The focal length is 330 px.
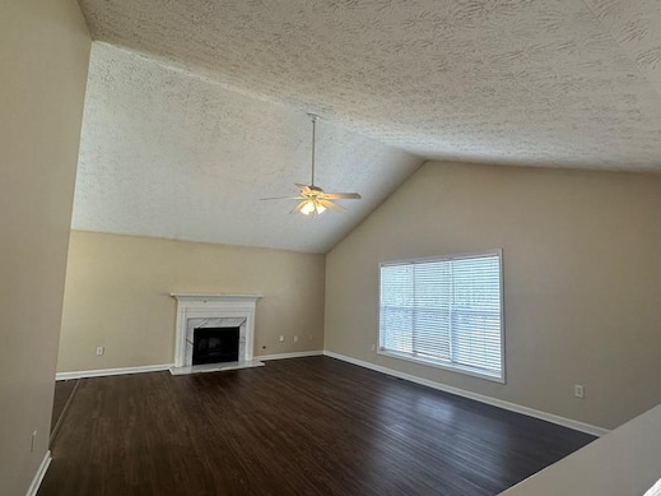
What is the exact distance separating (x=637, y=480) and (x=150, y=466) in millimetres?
3135

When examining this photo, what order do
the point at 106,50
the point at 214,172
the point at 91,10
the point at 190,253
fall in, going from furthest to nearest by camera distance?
the point at 190,253
the point at 214,172
the point at 106,50
the point at 91,10

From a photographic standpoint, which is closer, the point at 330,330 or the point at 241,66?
the point at 241,66

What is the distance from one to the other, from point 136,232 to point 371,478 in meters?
5.43

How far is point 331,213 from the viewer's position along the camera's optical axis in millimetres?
6350

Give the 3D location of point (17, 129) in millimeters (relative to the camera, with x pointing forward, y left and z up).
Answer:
(1526, 1421, 532)

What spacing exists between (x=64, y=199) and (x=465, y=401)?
488cm

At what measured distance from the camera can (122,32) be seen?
2519 millimetres

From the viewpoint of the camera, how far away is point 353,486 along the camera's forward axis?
2335 millimetres

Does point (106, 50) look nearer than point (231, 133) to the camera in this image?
Yes

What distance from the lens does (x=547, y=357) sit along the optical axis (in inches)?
147

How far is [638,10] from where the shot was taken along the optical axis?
1127mm

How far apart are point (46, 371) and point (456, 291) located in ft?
15.4

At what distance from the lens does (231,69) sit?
278 cm

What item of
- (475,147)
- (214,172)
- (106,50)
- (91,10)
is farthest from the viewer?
(214,172)

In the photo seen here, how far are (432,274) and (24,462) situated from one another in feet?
16.1

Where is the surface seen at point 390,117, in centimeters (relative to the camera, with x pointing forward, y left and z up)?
(323, -58, 124)

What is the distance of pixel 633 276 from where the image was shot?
127 inches

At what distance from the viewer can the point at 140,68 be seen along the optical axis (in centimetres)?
324

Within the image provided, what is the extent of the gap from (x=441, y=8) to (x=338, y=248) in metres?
6.21

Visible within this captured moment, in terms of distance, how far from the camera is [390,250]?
240 inches

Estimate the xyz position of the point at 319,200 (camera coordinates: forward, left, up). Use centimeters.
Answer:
(390, 13, 54)

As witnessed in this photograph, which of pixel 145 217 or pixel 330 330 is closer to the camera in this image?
pixel 145 217
